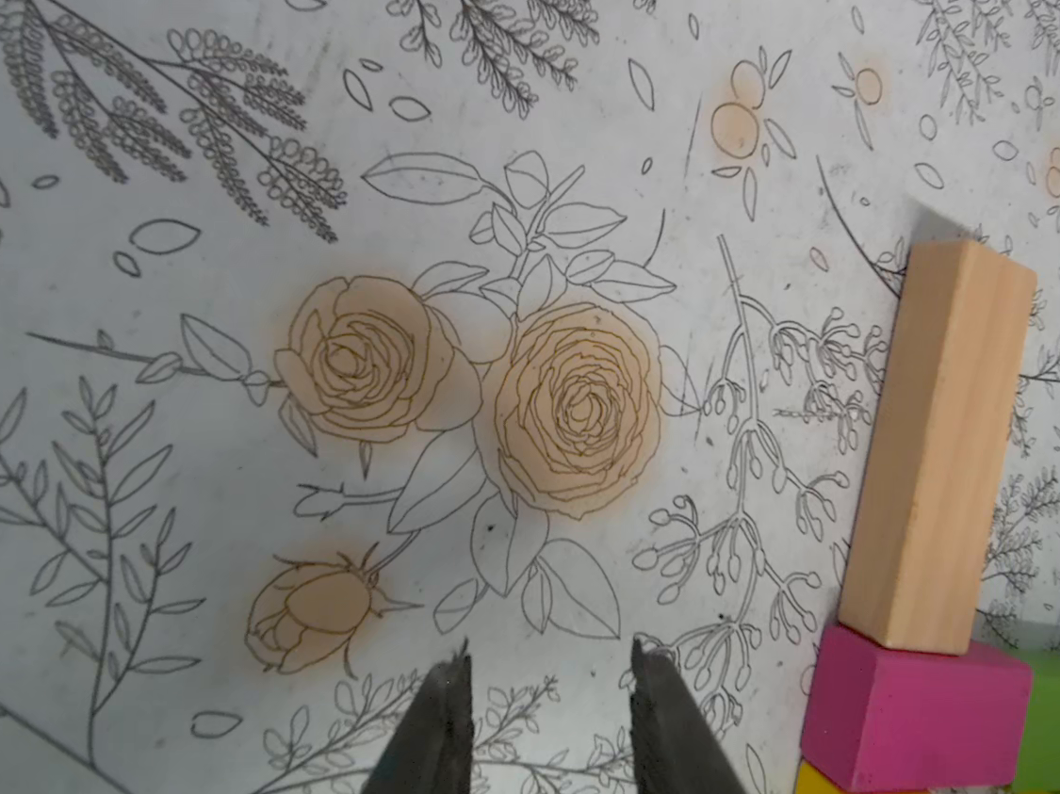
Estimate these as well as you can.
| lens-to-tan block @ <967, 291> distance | 14.4 cm |
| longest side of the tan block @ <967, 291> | 8.7 cm |
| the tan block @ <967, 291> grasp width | 3.1 cm |
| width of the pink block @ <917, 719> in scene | 2.9 cm |
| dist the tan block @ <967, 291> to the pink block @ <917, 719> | 9.1 cm |
